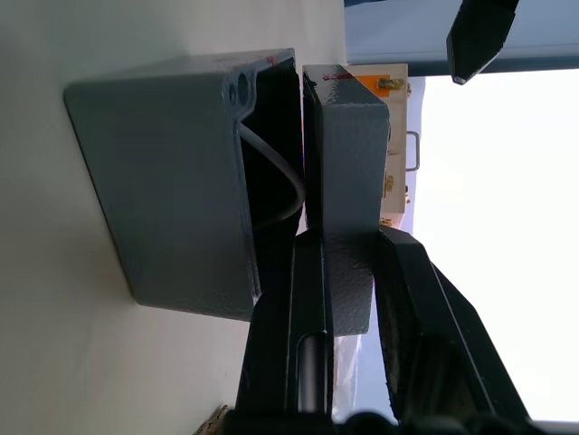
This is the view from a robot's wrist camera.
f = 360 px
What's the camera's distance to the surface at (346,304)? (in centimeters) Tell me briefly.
From the lens, the surface at (346,304) is about 10 centimeters away.
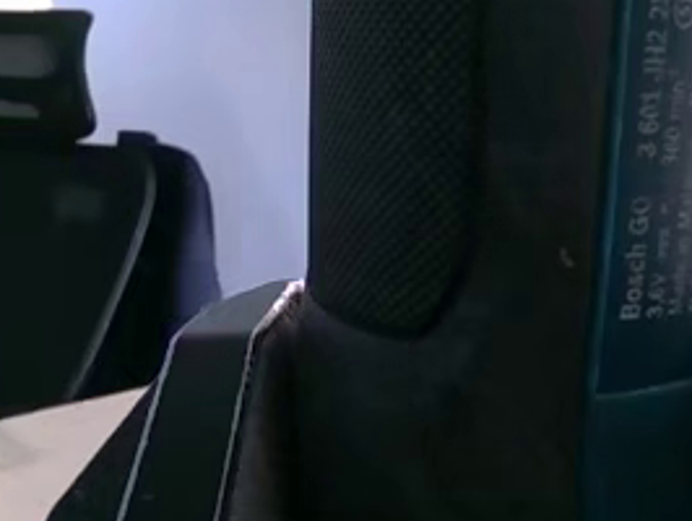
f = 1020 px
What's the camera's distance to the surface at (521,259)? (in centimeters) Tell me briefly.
From the lens, the surface at (521,259) is about 7 centimeters away.
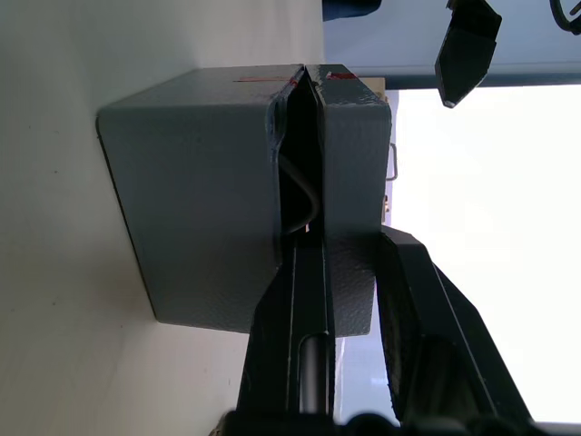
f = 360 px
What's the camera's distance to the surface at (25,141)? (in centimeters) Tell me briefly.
From the lens, the surface at (25,141) is about 6 centimeters away.
